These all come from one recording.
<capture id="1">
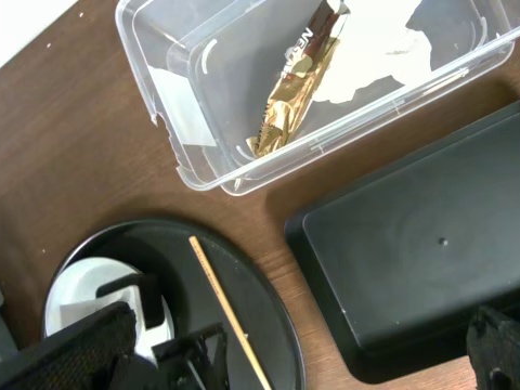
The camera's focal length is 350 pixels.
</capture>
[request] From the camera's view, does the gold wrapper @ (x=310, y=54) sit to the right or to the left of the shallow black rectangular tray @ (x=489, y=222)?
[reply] left
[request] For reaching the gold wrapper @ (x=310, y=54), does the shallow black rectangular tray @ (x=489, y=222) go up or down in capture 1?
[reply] up
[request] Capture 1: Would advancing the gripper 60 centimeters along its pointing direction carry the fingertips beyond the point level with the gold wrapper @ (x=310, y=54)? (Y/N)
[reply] Y.
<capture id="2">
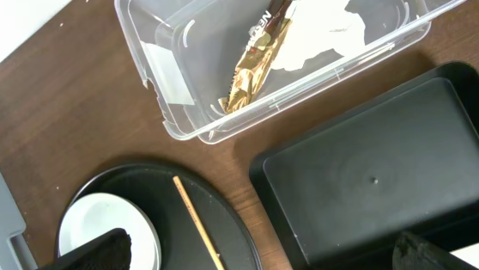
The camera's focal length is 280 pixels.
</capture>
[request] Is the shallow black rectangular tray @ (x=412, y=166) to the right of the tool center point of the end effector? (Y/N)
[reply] Y.
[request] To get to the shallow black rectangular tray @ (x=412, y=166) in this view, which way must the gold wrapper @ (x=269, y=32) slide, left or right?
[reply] right
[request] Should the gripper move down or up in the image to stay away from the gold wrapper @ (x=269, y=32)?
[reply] down
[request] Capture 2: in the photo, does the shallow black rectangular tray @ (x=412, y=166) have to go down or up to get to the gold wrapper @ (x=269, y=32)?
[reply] up
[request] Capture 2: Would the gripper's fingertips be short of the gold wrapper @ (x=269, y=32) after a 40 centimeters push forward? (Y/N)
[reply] N.
